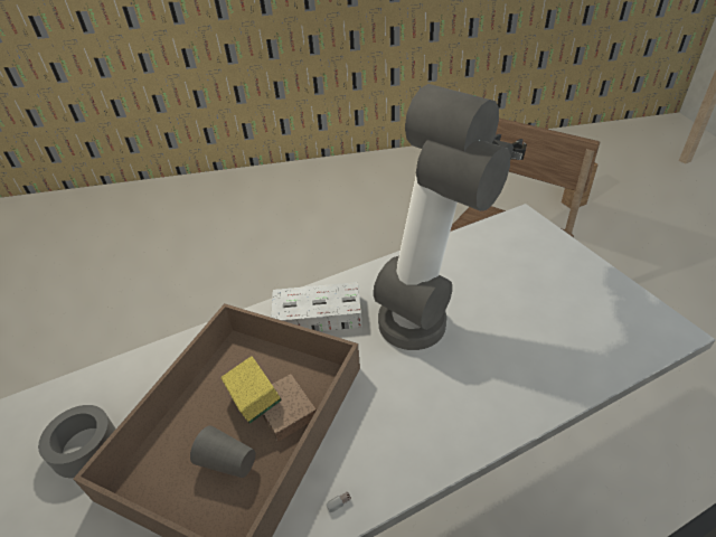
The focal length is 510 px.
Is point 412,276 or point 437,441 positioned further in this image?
point 412,276

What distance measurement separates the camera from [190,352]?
0.96 metres

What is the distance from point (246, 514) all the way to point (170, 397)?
26.8 cm

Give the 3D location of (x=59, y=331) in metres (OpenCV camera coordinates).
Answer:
(-1.396, 0.296, 2.381)

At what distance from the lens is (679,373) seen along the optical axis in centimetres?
202.1

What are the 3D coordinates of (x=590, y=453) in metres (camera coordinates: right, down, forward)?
(0.817, 0.652, 1.790)

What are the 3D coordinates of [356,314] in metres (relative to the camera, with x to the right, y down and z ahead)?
(-0.003, 0.095, 1.045)

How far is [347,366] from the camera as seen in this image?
91.4cm

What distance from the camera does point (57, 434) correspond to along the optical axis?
88.0 cm

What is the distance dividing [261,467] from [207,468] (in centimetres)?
8.6

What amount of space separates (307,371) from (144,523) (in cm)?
36.4

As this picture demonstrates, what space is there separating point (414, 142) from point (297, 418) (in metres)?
0.52

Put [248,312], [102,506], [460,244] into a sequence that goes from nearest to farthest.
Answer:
1. [102,506]
2. [248,312]
3. [460,244]

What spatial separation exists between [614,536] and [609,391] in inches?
37.94

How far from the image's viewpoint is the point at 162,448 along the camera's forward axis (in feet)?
2.90

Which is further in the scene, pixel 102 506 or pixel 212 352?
pixel 212 352

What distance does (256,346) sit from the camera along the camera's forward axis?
3.431ft

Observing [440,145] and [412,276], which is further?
[412,276]

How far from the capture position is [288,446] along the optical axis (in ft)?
2.86

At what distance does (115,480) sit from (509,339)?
2.493ft

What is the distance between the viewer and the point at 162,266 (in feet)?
8.85

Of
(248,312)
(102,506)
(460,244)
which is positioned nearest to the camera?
(102,506)

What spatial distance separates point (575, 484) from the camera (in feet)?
5.61
